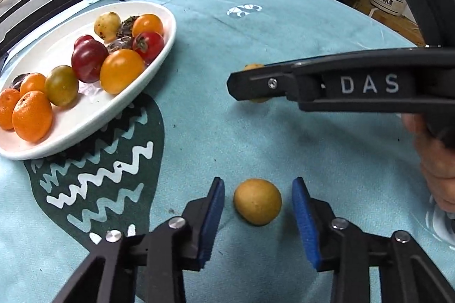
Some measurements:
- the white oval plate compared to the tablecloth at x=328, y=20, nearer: white oval plate
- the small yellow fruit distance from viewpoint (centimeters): 11
